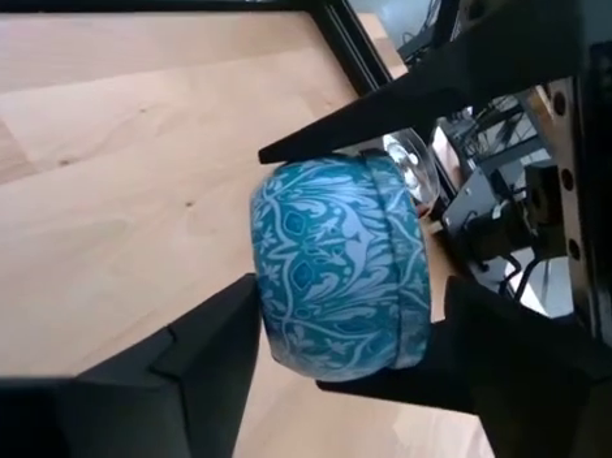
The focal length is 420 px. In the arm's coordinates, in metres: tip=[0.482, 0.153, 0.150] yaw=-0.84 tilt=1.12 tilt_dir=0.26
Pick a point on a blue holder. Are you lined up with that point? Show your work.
Blue holder: pixel (341, 276)
Spot straight below the gripper: (361, 294)
Error right in the image ~ -0.015 m
Error up in the image ~ -0.003 m
Image right, in the arm's axes = (cos(yaw), sin(yaw)) = (cos(-0.84), sin(-0.84)) = (0.667, -0.745)
Image up, in the arm's axes = (-sin(yaw), cos(yaw)) = (0.745, 0.667)
Move = error right * image right + error up * image up = -0.015 * (0.667, -0.745) + (-0.003) * (0.745, 0.667) = (-0.012, 0.009) m
New position = tip + move = (0.482, 0.153) + (-0.012, 0.009) = (0.470, 0.162) m
Distance to move = sqrt((-0.012)**2 + 0.009**2) = 0.015 m
Lined up (within 0.02 m)? 0.015 < 0.02, so yes
